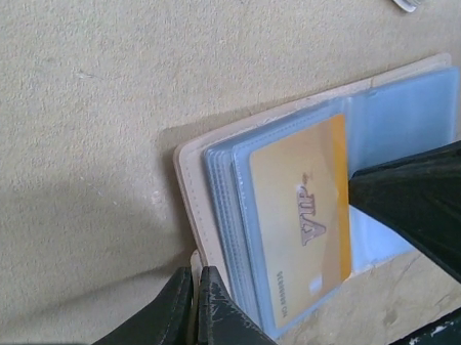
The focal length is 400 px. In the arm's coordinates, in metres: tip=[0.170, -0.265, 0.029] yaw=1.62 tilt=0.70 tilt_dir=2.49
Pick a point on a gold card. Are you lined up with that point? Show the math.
Gold card: pixel (299, 171)
Where the gripper would land, going straight down: (177, 256)
Error right in the picture ~ 0.047 m
Error up in the picture ~ 0.034 m
Picture right, in the arm's axes = (cos(yaw), sin(yaw)) = (cos(1.62), sin(1.62)) = (-0.049, 0.999)
Picture up, in the arm's axes = (-sin(yaw), cos(yaw)) = (-0.999, -0.049)
Move = error right * picture right + error up * picture up = 0.047 * (-0.049, 0.999) + 0.034 * (-0.999, -0.049) = (-0.036, 0.045) m
Goal = tip + move = (0.170, -0.265) + (-0.036, 0.045) = (0.134, -0.220) m
Length of the move = sqrt((-0.036)**2 + 0.045**2) = 0.058 m
Lined up (within 0.02 m)? 0.058 >= 0.02, so no
